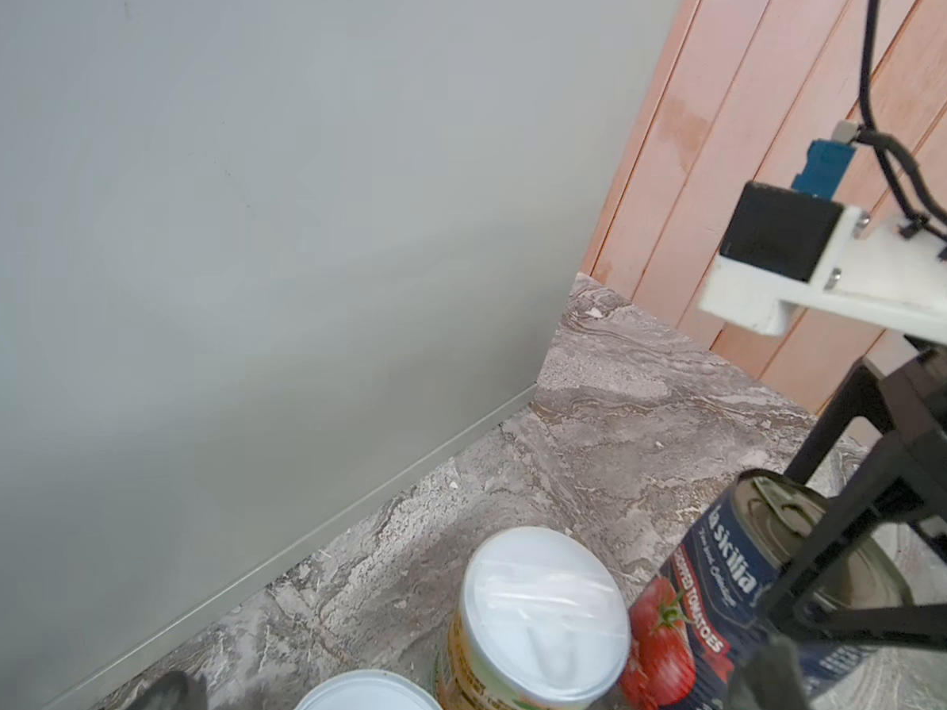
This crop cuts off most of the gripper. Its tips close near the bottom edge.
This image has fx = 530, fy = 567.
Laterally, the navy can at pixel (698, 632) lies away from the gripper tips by 103 mm right.
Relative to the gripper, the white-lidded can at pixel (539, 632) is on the right.
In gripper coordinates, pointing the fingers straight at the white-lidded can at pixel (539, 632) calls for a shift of 36 mm right and 100 mm down.
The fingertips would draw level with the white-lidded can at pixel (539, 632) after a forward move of 97 mm.
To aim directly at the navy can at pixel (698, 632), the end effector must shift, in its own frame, down.
